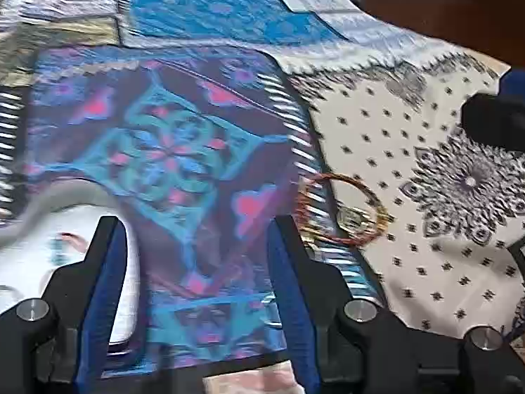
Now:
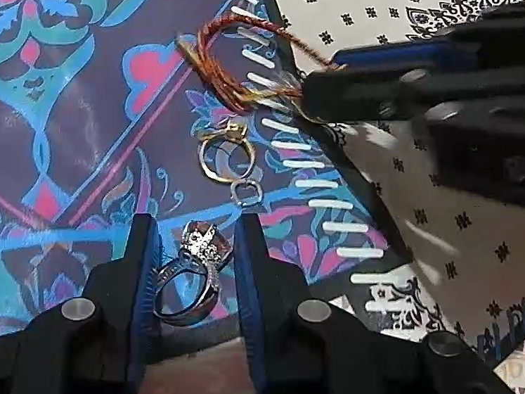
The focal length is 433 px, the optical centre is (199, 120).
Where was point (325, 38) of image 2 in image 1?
[357, 178]
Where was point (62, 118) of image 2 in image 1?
[200, 237]
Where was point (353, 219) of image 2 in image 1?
[368, 294]
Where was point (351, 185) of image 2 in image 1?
[367, 275]
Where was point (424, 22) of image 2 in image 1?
[425, 158]
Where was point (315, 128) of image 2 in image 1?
[346, 240]
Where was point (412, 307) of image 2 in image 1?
hidden
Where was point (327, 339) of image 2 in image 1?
on the gripper
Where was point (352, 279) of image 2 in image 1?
hidden
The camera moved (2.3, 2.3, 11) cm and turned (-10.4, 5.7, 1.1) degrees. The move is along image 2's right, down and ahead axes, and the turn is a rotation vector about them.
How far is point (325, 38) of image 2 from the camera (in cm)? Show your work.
Match in image 1: (357, 178)
Lens distortion: too large to triangulate
Estimated depth ≈ 18.9 cm
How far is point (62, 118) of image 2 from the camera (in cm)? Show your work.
Match in image 1: (200, 237)
Lens distortion: small
Corrected for the turn = (200, 237) rotated by (10.4, -5.7, -1.1) degrees = (159, 156)
Parallax in x = 159 − 62 = 97 px
Pixels from centre = 159 − 199 = -40 px
Depth = (focal length × move right − pixels from centre × move ahead) / parallax = (433 × 2.3 − (-40) × 11) / 97 = (995.9 − (-440)) / 97 = 1435.9 / 97 = 14.8 cm
